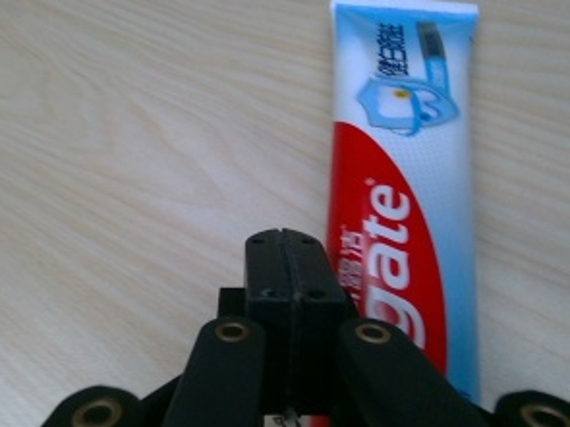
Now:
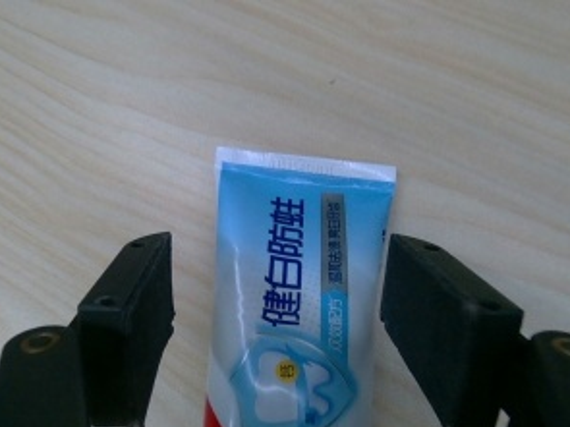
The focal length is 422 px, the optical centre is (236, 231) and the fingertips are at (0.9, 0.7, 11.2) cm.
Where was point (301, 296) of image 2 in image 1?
[407, 64]
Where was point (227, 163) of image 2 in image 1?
[341, 4]
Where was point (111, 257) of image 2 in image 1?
[244, 81]
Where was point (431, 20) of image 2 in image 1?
out of view
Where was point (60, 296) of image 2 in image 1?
[206, 108]
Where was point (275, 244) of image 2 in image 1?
[383, 41]
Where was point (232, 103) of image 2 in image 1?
out of view
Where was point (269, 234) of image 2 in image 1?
[377, 37]
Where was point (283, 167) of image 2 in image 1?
[385, 6]
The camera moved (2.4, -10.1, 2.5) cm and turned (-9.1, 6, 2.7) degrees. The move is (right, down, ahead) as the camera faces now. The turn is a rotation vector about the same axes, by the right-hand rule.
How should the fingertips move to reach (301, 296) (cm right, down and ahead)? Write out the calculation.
Same point in image 1: (407, 64)
Lens distortion: small
Without the rotation = (407, 64) rotated by (9.1, -6, -2.7) degrees = (359, -19)
Parallax in y = -19 - 296 = -315 px
Pixels from centre = -19 - 231 = -250 px
Depth = (focal length · move down - pixels from centre · move ahead) / parallax = (422 · (-10.1) - (-250) · 2.5) / (-315) = (-4262.2 - (-625)) / (-315) = -3637.2 / (-315) = 11.5 cm
Right of the camera = (x - centre x) · depth / focal length = (301 - 236) · 11.5 / 422 = 1.8 cm
Down from the camera = (y - centre y) · depth / focal length = (296 - 231) · 11.5 / 422 = 1.8 cm
From the fingertips = (right, down, depth) - fingertips = (1.8, 1.8, 11.5) - (0.9, 0.7, 11.2) = (0.9, 1.1, 0.3) cm
Would the fingertips close on that exact spot? maybe
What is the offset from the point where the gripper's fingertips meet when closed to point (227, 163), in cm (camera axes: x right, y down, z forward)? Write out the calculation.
Same point in image 1: (341, 4)
Lens distortion: small
Without the rotation = (341, 4) rotated by (9.1, -6, -2.7) degrees = (290, -90)
Parallax in y = -90 - 163 = -253 px
Pixels from centre = -90 - 231 = -321 px
Depth = (focal length · move down - pixels from centre · move ahead) / parallax = (422 · (-10.1) - (-321) · 2.5) / (-253) = (-4262.2 - (-802.5)) / (-253) = -3459.7 / (-253) = 13.7 cm
Right of the camera = (x - centre x) · depth / focal length = (227 - 236) · 13.7 / 422 = -0.3 cm
Down from the camera = (y - centre y) · depth / focal length = (163 - 231) · 13.7 / 422 = -2.2 cm
From the fingertips = (right, down, depth) - fingertips = (-0.3, -2.2, 13.7) - (0.9, 0.7, 11.2) = (-1.2, -2.9, 2.5) cm
Would the fingertips close on that exact spot? no
